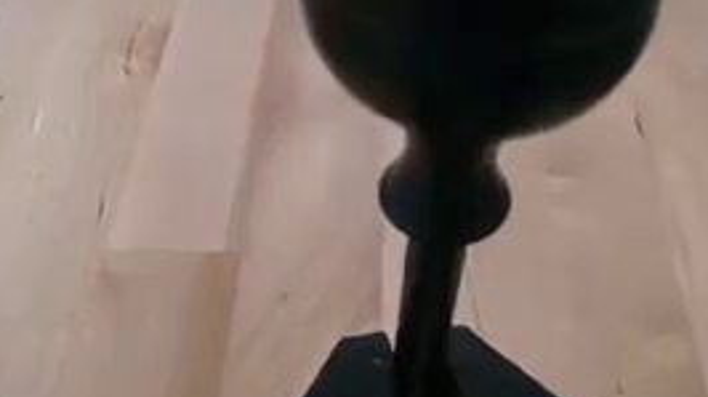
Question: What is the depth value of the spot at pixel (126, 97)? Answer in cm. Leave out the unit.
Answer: 34.1

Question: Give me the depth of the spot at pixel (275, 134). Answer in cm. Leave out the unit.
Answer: 32.4

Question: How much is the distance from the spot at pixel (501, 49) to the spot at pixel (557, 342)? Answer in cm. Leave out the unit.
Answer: 20.4

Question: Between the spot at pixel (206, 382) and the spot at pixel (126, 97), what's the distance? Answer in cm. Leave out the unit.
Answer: 13.8

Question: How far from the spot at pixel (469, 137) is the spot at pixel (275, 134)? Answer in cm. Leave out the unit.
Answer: 25.5

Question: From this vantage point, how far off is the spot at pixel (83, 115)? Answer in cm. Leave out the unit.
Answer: 33.4

